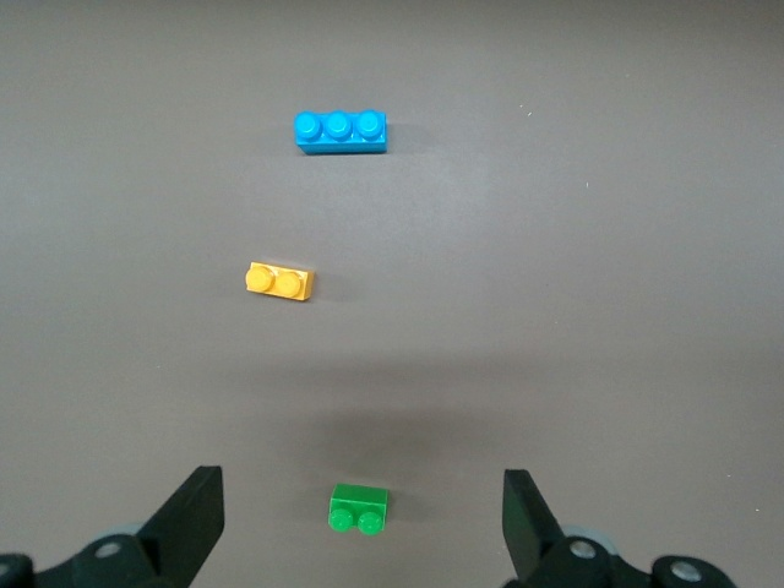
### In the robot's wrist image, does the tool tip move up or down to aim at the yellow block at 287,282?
Up, in the camera frame.

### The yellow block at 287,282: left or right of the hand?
That's left.

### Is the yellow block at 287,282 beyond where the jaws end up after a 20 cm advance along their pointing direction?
Yep.

